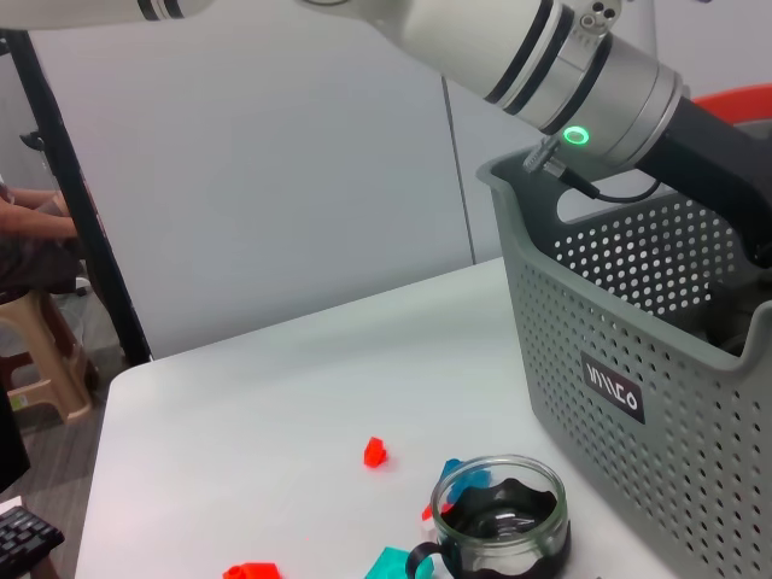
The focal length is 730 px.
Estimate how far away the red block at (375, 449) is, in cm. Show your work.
Actual size: about 2.2 cm
Edges: (375, 437), (375, 467)
Size in pixels = 467 - 437 = 30 px
Distance from the camera = focal length * actual size / size in pixels = 730 * 2.2 / 30 = 53.5 cm
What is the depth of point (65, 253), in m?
2.35
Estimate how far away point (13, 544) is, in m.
0.84
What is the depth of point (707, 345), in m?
0.31
